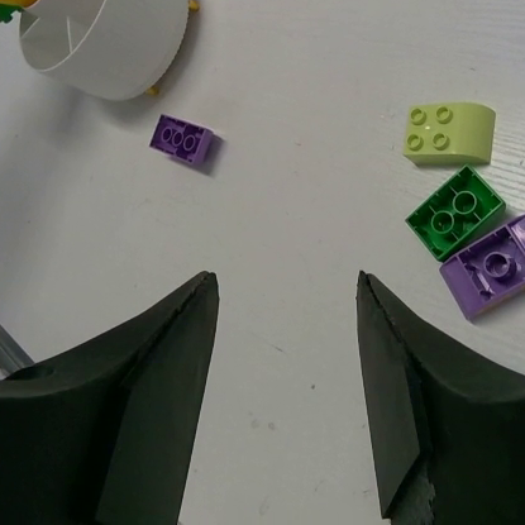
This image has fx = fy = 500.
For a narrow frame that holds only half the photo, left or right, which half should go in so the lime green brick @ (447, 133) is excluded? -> Left
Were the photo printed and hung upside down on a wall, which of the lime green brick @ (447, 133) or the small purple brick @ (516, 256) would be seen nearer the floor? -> The lime green brick
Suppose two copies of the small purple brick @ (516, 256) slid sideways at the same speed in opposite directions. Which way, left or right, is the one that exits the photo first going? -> Right
